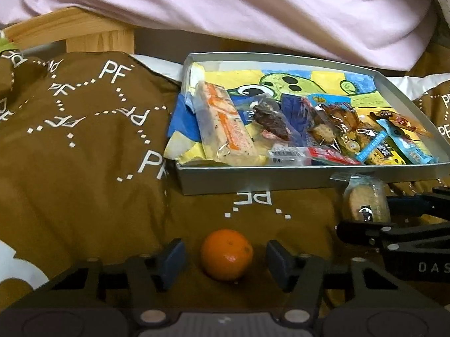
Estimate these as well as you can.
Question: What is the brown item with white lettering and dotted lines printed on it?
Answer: It appears to be a piece of bedding, such as a blanket or duvet cover.

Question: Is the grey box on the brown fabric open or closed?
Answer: The grey box is open.

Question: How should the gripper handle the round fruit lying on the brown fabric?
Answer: It should close around the sides of the fruit gently, so as not to bruise or crush it.

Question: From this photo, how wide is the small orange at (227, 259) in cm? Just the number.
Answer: 3.3

